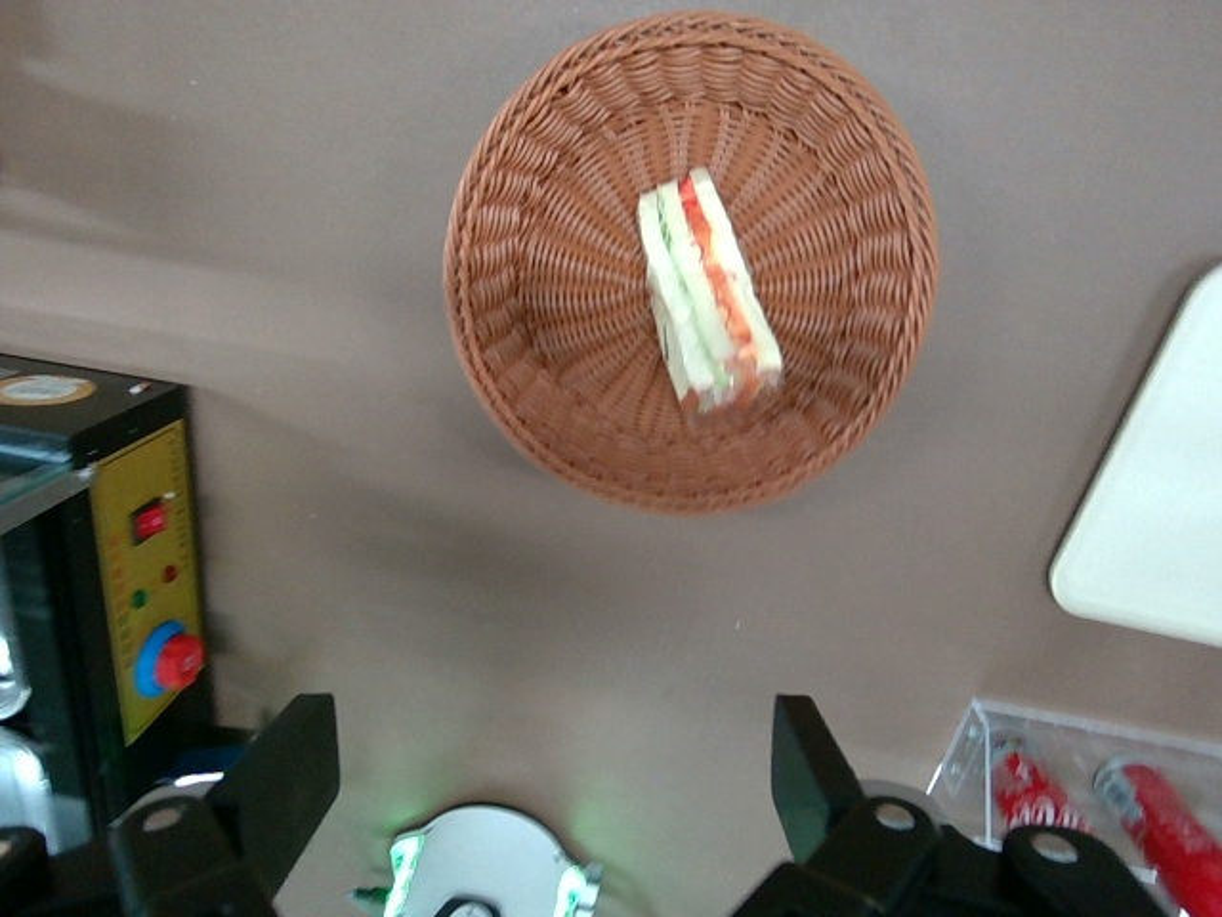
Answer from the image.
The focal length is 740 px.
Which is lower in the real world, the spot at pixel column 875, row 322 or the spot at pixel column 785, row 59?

The spot at pixel column 875, row 322.

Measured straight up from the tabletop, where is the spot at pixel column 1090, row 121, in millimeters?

0 millimetres.

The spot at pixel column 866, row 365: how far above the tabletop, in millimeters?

36 millimetres.

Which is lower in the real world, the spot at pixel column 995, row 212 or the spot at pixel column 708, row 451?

The spot at pixel column 995, row 212.

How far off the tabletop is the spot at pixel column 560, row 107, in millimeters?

35 millimetres.

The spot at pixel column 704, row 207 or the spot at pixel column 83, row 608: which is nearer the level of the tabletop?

The spot at pixel column 704, row 207.

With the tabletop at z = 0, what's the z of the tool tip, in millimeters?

373 millimetres.

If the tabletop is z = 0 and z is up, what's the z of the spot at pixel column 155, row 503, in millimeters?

53 millimetres.

